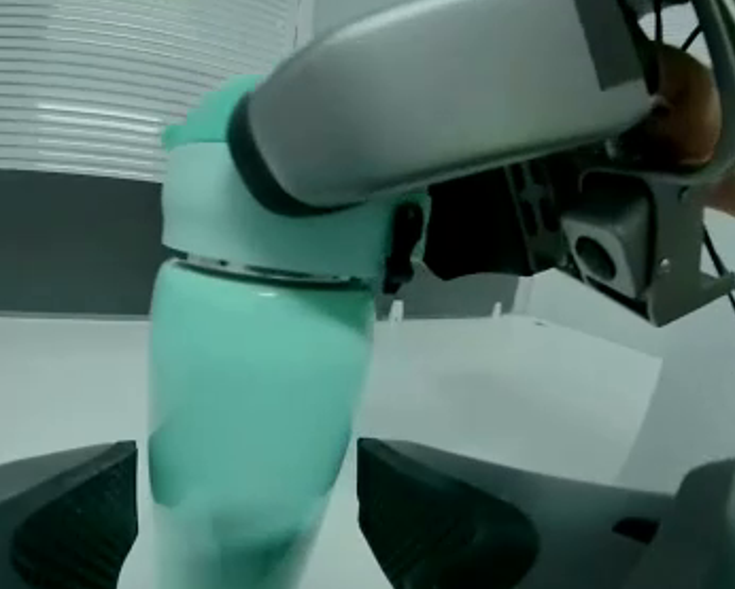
**Question:** How far do you reckon the teal bottle @ (x=258, y=434) is from the point at (x=3, y=453)? [m] A rough figure will do. Use a full sentence.
**Answer:** The straight-line distance between the teal bottle @ (x=258, y=434) and the point at (x=3, y=453) is 0.27 m.

**Question:** How far does the point at (x=71, y=458) sit from the point at (x=406, y=379)? [m] A rough figure will do. Use a full sentence.
**Answer:** The vector from the point at (x=406, y=379) to the point at (x=71, y=458) has a length of 0.50 m.

**Question:** What's the depth to the teal bottle @ (x=258, y=434)? [m] A rough figure will do. Use a full sentence.
**Answer:** The camera depth at the teal bottle @ (x=258, y=434) is 0.08 m.

**Question:** Guess how far the point at (x=71, y=458) is from the lens. [m] A rough figure will do. Use a full sentence.
**Answer:** Measured from the camera, the point at (x=71, y=458) is 0.05 m away.

